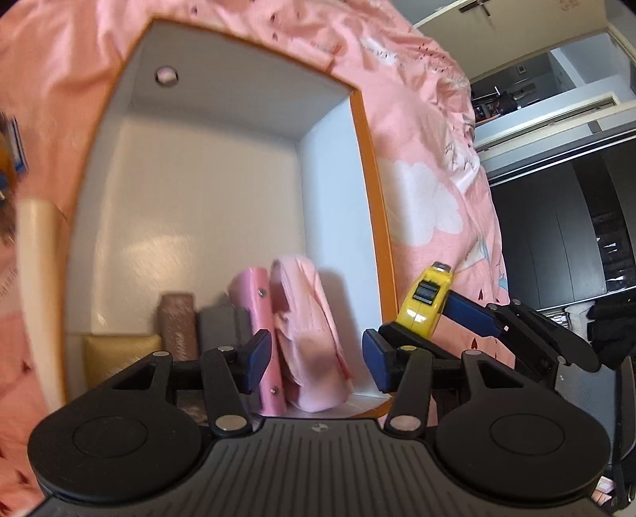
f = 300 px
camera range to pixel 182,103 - 24.6 centimeters
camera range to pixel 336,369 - 19.2 centimeters
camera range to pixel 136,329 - 20.1 centimeters
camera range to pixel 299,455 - 5.1 centimeters
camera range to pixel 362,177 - 25.3 centimeters
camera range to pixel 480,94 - 335.7 centimeters
